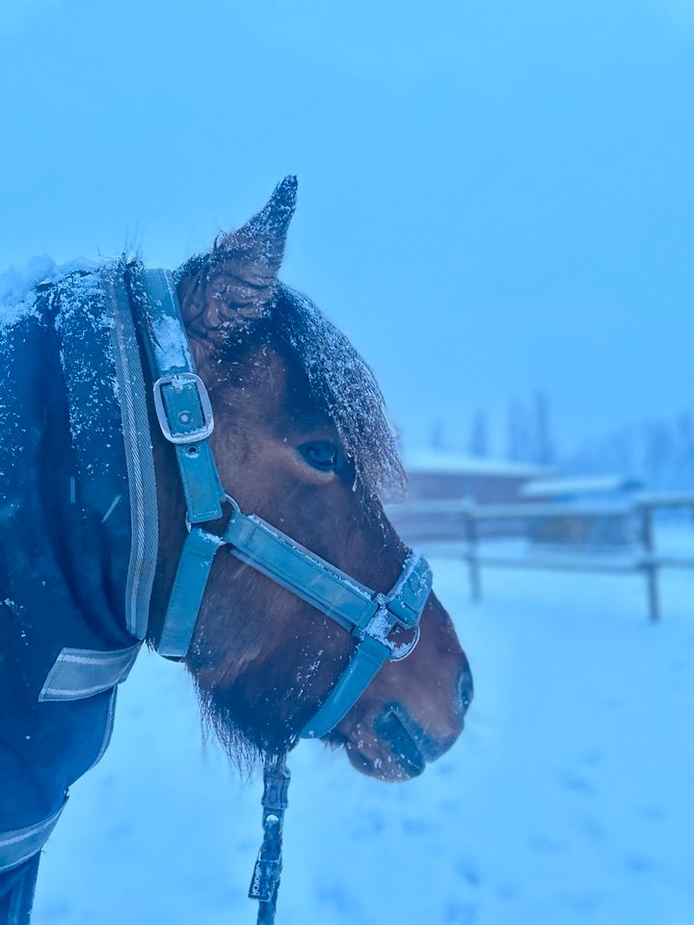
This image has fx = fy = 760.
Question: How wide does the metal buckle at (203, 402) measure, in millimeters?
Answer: 45 mm.

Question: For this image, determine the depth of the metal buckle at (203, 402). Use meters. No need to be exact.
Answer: 0.63 m.

